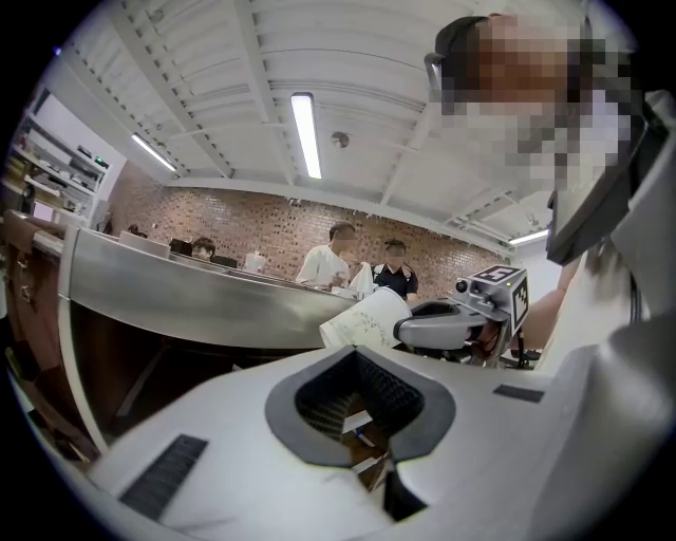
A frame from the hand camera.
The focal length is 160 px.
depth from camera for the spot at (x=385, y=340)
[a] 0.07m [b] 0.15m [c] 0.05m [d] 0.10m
b
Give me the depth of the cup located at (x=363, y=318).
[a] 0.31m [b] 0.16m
b
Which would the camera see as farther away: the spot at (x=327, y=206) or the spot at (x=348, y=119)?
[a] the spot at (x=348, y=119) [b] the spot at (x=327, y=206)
b
